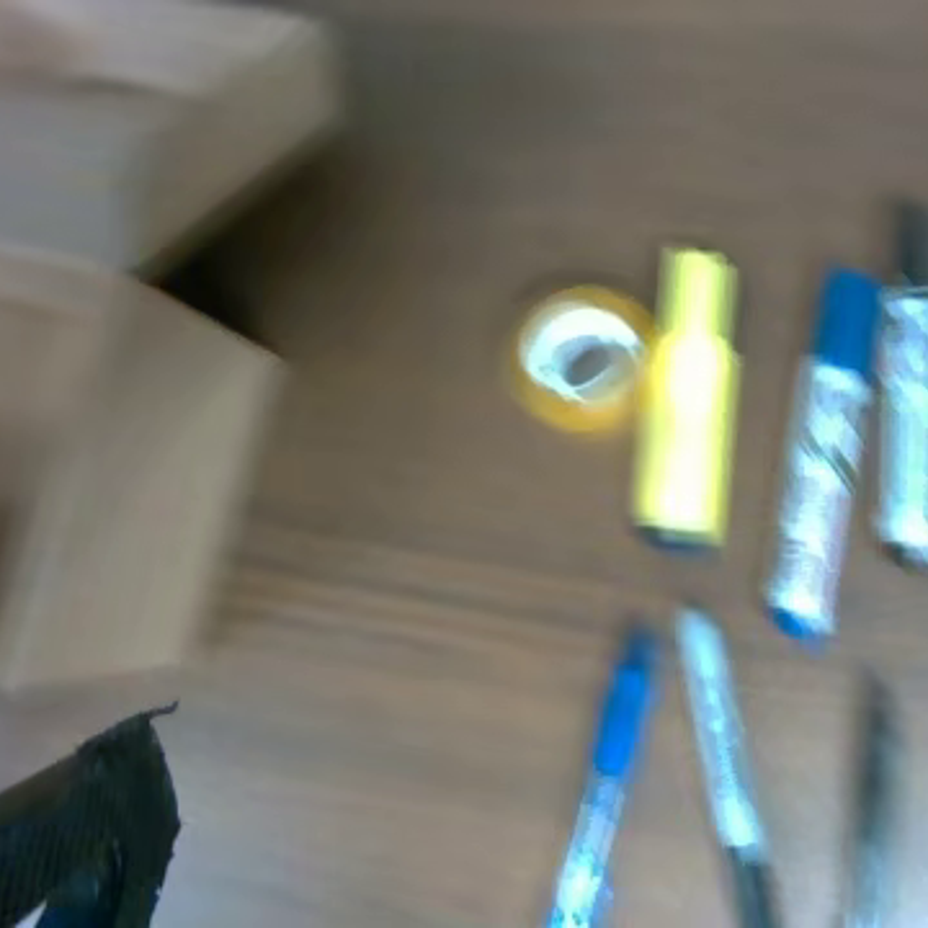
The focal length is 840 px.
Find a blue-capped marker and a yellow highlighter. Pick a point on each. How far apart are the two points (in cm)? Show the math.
Blue-capped marker: pixel (836, 377), depth ≈ 31.6 cm
Yellow highlighter: pixel (686, 416), depth ≈ 31.9 cm
Gap in the image plane ≈ 5.8 cm
Depth gap = 31.9 - 31.6 = 0.3 cm
Total distance = √(gap in the image plane² + depth gap²) = √(5.8² + 0.3²) = 5.8 cm
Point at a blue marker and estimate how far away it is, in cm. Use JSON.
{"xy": [583, 890], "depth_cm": 31.7}
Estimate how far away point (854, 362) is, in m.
0.32
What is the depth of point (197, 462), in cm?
32.6
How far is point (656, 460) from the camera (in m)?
0.32
